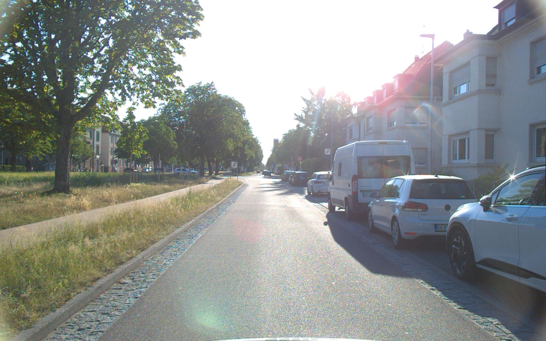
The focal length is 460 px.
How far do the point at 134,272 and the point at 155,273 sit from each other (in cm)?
43

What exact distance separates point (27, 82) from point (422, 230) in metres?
13.5

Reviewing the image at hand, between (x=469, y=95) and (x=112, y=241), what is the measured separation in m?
17.9

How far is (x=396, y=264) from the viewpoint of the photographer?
7.50 meters

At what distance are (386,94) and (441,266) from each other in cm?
3660

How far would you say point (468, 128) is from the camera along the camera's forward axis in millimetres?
21024

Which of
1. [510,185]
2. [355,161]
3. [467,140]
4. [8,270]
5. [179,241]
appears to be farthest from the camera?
[467,140]

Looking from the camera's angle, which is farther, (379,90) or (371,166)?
(379,90)

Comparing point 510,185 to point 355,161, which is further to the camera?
point 355,161

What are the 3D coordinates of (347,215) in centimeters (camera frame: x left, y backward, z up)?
(-234, -1532, -151)

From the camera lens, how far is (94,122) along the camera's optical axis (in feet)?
72.6

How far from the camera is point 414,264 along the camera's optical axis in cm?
765

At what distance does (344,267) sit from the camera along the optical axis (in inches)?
279

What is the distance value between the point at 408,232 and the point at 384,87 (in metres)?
35.3

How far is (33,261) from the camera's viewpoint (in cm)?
616

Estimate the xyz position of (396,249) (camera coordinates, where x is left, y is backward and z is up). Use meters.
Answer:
(-2.38, -9.21, -1.56)

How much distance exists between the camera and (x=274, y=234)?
10559 mm

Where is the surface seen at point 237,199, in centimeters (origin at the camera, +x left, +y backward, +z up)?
(215, -2432, -161)

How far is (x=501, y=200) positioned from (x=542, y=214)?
992 mm

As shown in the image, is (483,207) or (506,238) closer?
(506,238)

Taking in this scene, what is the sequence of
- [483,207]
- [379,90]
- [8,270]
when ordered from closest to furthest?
[8,270], [483,207], [379,90]

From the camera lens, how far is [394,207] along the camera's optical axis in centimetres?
981

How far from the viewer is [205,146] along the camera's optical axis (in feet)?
189
